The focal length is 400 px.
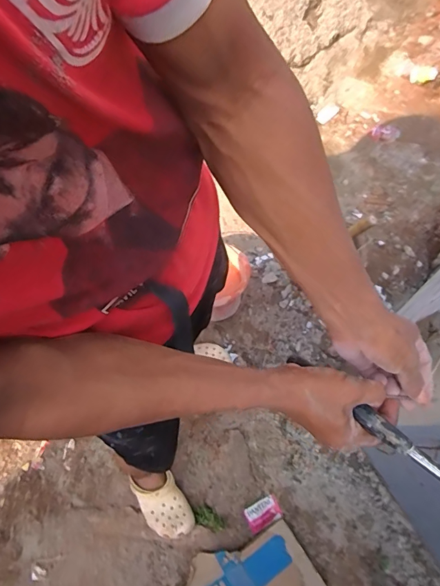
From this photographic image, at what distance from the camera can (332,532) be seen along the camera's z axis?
1.053m

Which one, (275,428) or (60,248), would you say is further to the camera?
(275,428)

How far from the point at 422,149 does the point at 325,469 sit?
125.4 centimetres

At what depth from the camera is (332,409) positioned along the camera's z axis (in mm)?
393

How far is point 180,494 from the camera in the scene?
41.70 inches

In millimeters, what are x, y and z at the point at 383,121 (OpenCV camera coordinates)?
(665, -695, 1641)

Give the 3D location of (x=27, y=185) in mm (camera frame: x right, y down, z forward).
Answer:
(-114, -63, 239)

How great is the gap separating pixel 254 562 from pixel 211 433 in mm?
319

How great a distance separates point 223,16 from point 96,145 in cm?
10.8

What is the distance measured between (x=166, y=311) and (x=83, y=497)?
899 mm

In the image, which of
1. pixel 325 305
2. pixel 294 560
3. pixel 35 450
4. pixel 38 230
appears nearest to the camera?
pixel 38 230

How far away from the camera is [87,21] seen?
0.595 ft

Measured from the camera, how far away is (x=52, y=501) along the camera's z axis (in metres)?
1.088

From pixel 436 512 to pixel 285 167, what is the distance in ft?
3.448

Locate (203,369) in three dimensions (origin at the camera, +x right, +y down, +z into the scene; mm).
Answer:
(-16, 74, 387)

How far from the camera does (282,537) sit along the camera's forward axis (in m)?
1.017

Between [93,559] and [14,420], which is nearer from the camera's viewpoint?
[14,420]

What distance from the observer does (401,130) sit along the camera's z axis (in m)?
1.626

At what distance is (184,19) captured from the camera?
8.05 inches

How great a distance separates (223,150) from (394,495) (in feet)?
3.635

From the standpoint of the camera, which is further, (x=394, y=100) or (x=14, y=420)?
(x=394, y=100)

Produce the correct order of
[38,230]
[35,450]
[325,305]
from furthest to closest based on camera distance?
[35,450]
[325,305]
[38,230]

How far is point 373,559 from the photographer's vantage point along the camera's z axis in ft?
3.426
